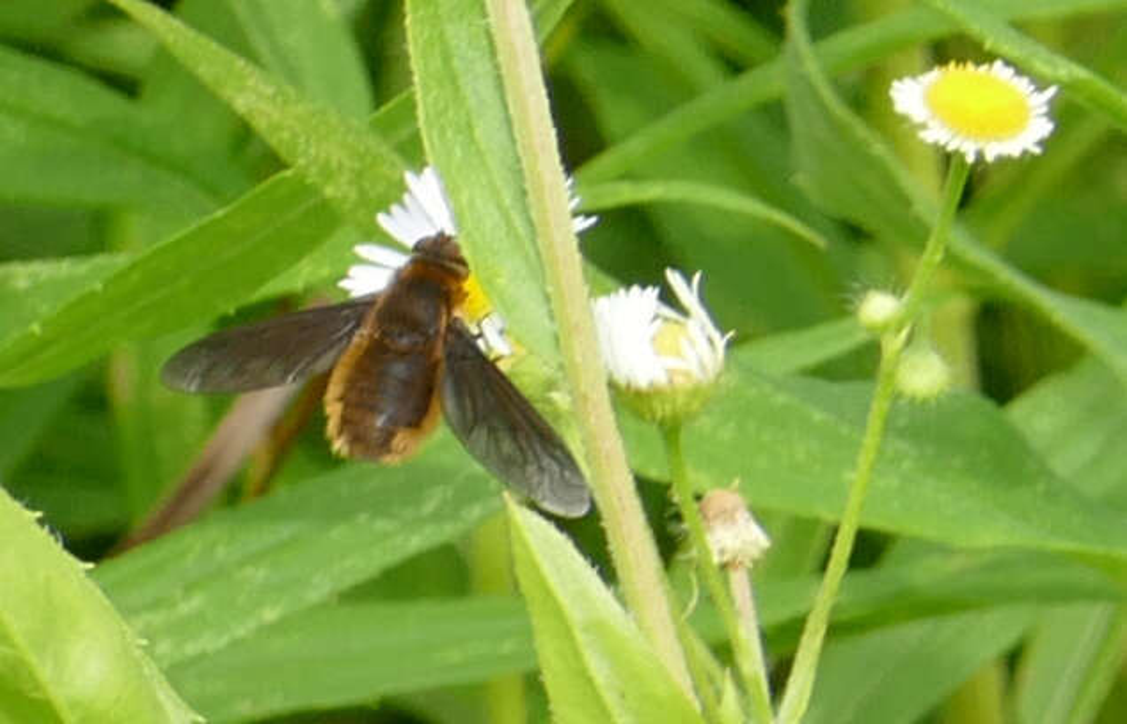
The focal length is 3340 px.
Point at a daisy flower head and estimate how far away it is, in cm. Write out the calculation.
Pixel: (421, 226)
Endpoints: (377, 220), (512, 348)
Size in the image = sqrt((512 - 377)^2 + (348 - 220)^2) = 186 px
Actual size ≈ 1.1 cm
Distance from the camera = focal length * actual size / size in the image = 3340 * 1.1 / 186 = 19.8 cm
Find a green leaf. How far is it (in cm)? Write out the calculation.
Pixel: (293, 550)
Endpoints: (126, 614), (485, 476)
Size in the image = sqrt((485 - 126)^2 + (614 - 476)^2) = 385 px
Actual size ≈ 2.4 cm
Distance from the camera = focal length * actual size / size in the image = 3340 * 2.4 / 385 = 20.8 cm
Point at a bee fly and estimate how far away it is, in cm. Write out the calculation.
Pixel: (396, 377)
Endpoints: (204, 338), (581, 472)
Size in the image = sqrt((581 - 204)^2 + (472 - 338)^2) = 400 px
Actual size ≈ 2.3 cm
Distance from the camera = focal length * actual size / size in the image = 3340 * 2.3 / 400 = 19.2 cm
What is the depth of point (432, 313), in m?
0.193
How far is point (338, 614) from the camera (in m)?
0.224
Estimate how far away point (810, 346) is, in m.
0.231
